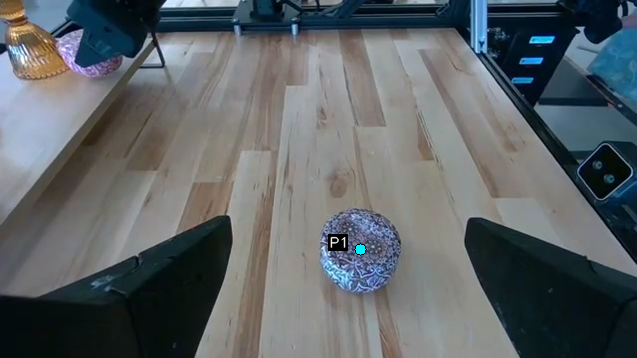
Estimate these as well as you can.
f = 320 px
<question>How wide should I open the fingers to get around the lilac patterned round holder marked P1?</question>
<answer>about 0.061 metres</answer>
